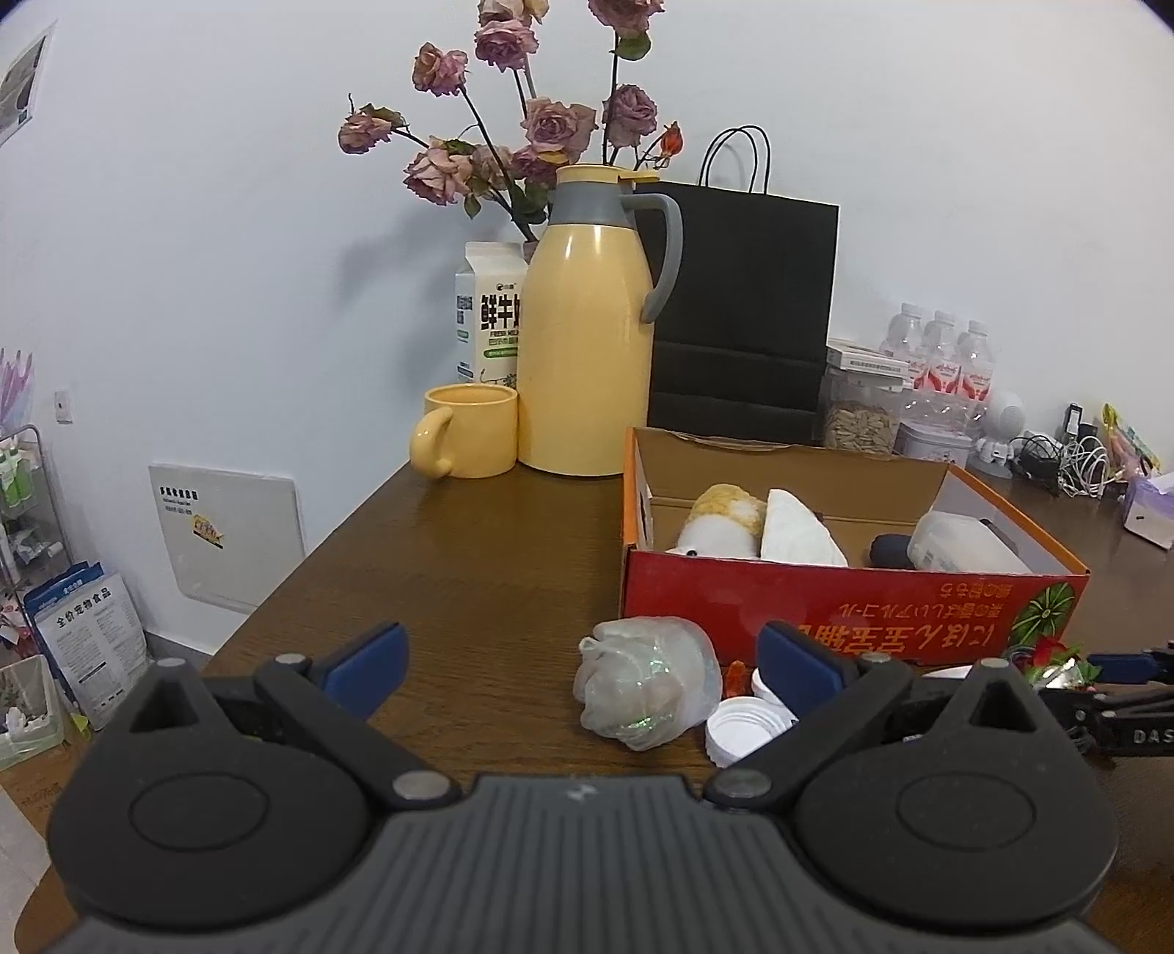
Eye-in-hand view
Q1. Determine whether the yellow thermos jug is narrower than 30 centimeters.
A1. yes

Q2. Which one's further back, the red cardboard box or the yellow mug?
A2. yellow mug

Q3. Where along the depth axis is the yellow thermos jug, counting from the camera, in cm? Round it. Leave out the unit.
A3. 49

